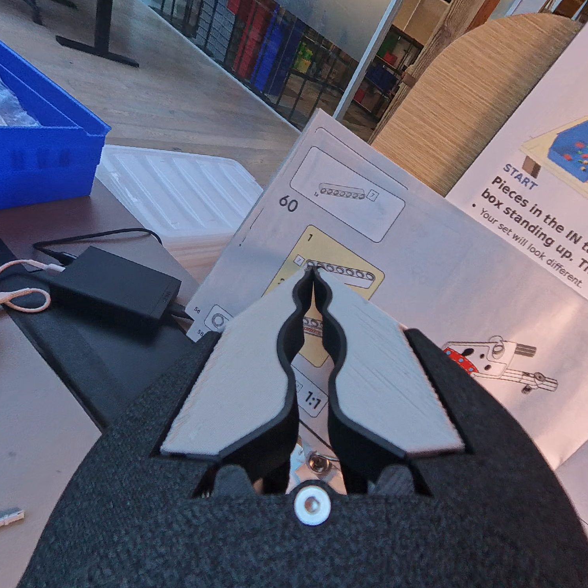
From the lens, the surface at column 465, row 95 is about 0.14 metres away.
The camera's distance to the white ribbed lid near column 179, row 190 is greater than its distance to the blue bin near column 20, row 153 by 0.65 metres.
Looking through the camera, the surface at column 192, row 375 is about 0.08 metres away.
Relative to the camera, the open instruction booklet near column 449, row 292 sits at a depth of 0.14 metres.
Ranking the surface at column 264, row 253 and the surface at column 184, row 349 by depth, the farther comes out as the surface at column 184, row 349.
Along the camera's viewing axis, the surface at column 131, row 4 is 4.25 metres out.
Checking the surface at column 197, row 390 against the surface at column 527, row 171, the one with less depth is the surface at column 197, row 390.
Between the white ribbed lid near column 179, row 190 and the open instruction booklet near column 449, row 292, the distance is 1.01 metres.
